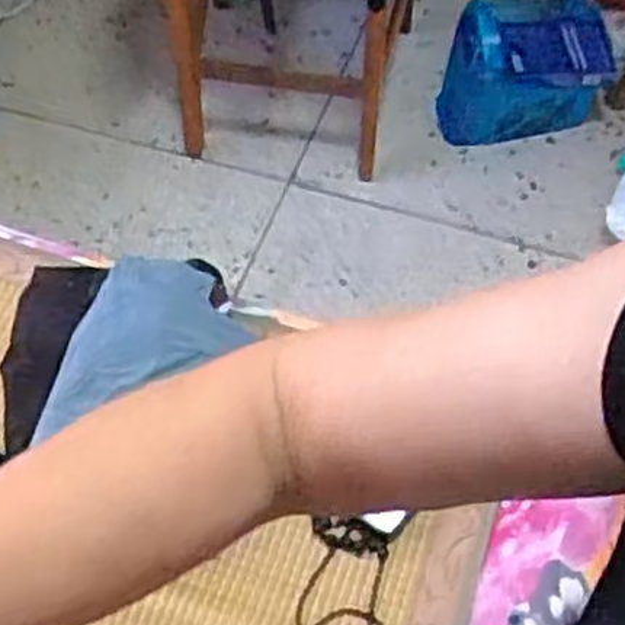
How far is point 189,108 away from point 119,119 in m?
0.138

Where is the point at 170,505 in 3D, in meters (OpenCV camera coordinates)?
(-0.050, 0.068, 0.360)

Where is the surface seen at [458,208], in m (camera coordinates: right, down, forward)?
(0.268, -0.191, 1.848)

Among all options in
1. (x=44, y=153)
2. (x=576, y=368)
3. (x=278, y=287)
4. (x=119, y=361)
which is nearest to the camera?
(x=576, y=368)

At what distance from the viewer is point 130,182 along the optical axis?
1.874 m

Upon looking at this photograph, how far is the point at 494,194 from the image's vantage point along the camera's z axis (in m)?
1.857

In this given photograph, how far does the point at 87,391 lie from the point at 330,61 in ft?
4.145

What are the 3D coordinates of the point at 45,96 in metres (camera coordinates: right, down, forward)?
(-0.505, -0.410, 1.962)

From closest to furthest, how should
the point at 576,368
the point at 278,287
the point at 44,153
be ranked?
1. the point at 576,368
2. the point at 278,287
3. the point at 44,153

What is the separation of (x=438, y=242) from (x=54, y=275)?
0.942 m

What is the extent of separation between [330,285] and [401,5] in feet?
2.131

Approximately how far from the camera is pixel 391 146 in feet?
6.258

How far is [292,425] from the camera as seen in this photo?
0.372 meters

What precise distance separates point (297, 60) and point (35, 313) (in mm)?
1210

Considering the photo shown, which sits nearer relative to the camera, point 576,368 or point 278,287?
point 576,368

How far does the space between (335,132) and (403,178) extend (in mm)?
154

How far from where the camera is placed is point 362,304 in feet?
5.673

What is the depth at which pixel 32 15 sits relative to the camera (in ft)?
6.810

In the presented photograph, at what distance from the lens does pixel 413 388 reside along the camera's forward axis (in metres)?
0.337

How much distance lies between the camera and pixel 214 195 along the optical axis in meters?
1.874

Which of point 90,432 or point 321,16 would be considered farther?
point 321,16

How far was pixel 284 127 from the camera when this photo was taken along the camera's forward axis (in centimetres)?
193.5
